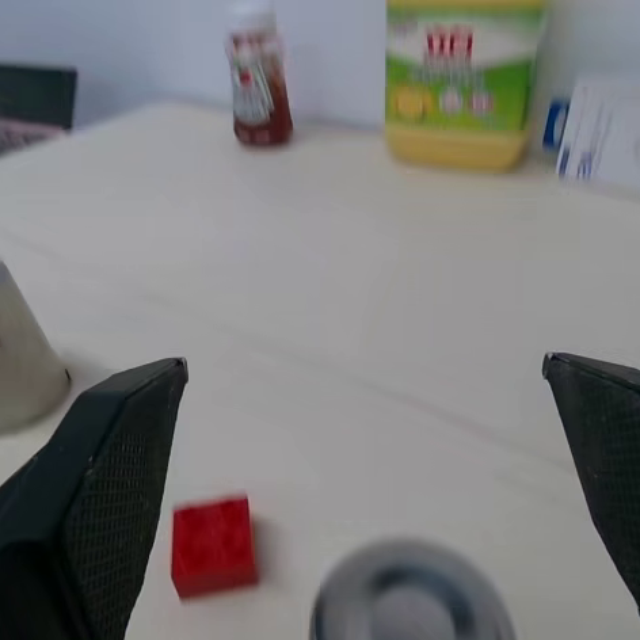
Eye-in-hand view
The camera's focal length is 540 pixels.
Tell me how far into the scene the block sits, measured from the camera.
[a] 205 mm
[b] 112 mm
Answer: a
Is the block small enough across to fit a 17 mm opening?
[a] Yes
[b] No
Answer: b
